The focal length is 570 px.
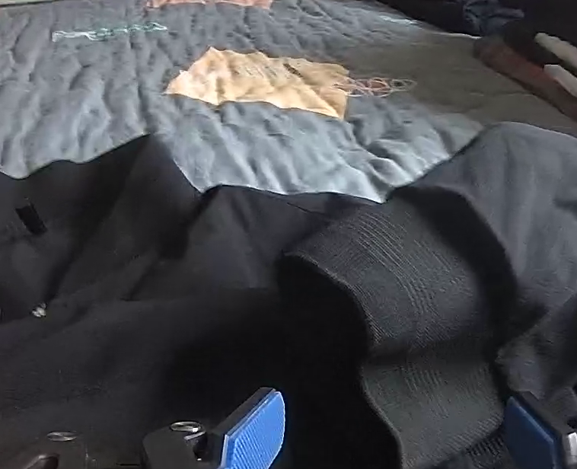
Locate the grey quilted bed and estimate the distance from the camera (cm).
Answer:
(91, 81), 56.7 cm

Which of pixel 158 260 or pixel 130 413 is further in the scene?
pixel 158 260

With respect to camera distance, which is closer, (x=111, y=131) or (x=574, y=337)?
(x=574, y=337)

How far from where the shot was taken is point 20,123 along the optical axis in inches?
18.54

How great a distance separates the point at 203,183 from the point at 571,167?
24.7 centimetres

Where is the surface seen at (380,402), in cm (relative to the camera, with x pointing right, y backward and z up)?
(2.7, -16.7, -5.1)

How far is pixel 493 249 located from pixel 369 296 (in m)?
0.05

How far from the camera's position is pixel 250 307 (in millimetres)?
200

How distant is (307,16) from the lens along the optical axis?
881 mm

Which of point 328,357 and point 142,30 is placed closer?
point 328,357

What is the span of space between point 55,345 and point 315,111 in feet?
1.23

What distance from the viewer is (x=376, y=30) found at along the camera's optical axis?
0.83 m

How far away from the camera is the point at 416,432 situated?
169 millimetres

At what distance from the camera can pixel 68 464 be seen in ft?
0.29

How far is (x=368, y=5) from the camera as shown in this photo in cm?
97.7

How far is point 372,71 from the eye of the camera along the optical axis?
636 millimetres

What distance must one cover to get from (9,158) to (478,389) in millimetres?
386

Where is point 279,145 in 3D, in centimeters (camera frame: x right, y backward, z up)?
(-0.8, -44.7, 6.9)
